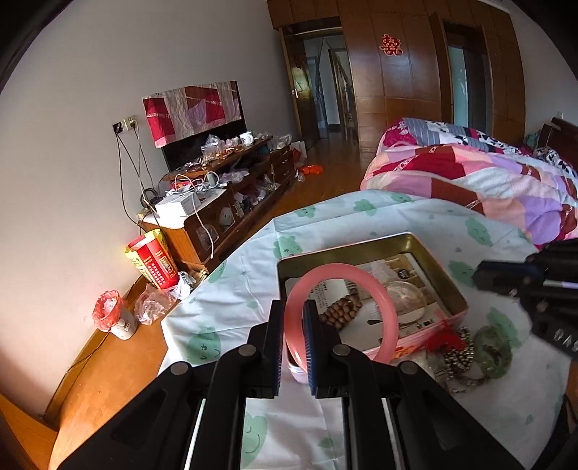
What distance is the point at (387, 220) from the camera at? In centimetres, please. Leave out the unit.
37.5
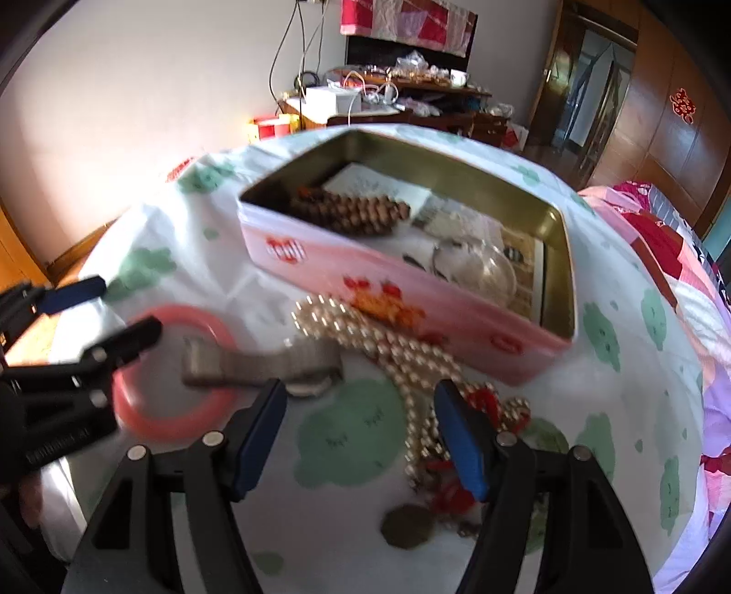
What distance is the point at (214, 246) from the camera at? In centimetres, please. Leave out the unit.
16.7
